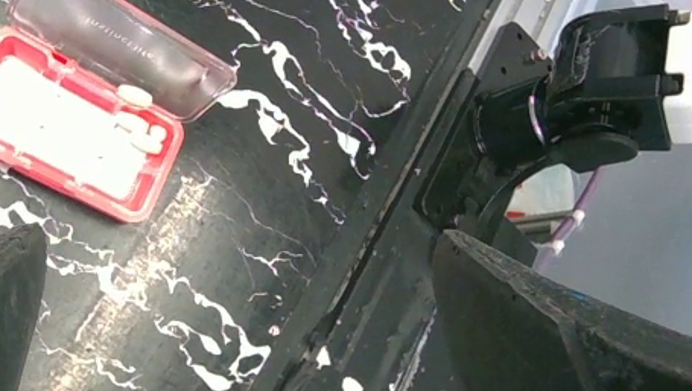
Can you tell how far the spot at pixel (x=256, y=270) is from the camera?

399 millimeters

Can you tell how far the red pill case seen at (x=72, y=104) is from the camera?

340 millimeters

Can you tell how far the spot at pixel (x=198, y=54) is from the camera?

315 millimeters

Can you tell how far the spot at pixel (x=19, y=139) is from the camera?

322 millimeters

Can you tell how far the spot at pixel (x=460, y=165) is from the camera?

498 millimeters

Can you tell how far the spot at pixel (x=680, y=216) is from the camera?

668 millimeters

